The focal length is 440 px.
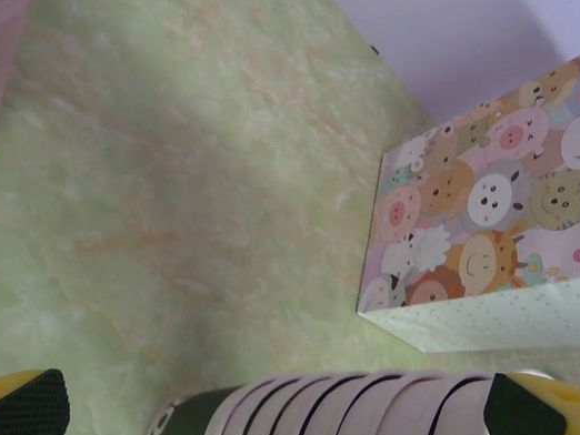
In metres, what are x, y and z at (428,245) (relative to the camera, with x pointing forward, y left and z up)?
(0.406, -0.127, -0.026)

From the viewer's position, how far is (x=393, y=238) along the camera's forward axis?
448 millimetres

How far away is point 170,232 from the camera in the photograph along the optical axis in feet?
1.075

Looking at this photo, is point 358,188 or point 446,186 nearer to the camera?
point 446,186

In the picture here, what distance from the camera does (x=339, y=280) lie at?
0.431m

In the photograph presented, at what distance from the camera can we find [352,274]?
0.445m

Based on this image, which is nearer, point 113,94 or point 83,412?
point 83,412

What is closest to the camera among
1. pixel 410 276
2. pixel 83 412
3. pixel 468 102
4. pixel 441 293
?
pixel 83 412

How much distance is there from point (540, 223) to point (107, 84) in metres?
0.343

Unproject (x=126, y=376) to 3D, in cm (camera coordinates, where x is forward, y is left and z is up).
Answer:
(27.7, 10.7, -10.4)

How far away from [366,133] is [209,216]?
0.850ft

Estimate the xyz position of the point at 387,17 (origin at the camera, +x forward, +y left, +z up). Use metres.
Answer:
(0.568, -0.124, 0.256)

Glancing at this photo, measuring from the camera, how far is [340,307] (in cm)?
42.0

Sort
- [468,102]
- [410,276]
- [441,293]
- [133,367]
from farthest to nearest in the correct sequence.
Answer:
[468,102], [410,276], [441,293], [133,367]

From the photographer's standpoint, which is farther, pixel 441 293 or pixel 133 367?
pixel 441 293

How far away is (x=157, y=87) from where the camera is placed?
0.358 metres

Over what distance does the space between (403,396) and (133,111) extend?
289 millimetres

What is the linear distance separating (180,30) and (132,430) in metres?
0.329

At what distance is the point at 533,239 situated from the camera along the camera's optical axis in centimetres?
32.9

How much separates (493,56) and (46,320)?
56.9cm

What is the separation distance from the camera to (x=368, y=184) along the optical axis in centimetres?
50.6

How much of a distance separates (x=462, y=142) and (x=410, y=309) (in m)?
0.175

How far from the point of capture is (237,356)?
13.13 inches
